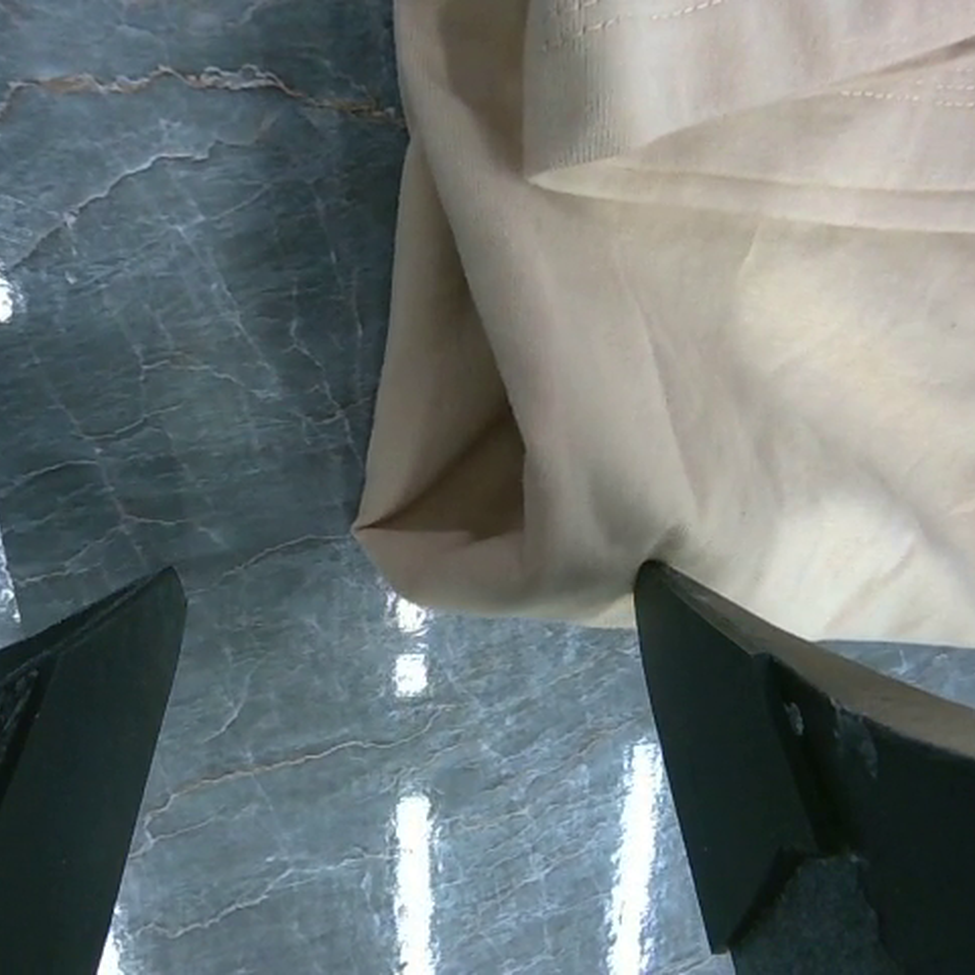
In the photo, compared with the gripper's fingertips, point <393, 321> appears higher.
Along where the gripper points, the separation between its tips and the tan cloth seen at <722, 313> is 46 millimetres.
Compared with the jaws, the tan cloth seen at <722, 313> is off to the right.
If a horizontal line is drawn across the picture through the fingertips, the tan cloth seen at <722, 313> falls above it.
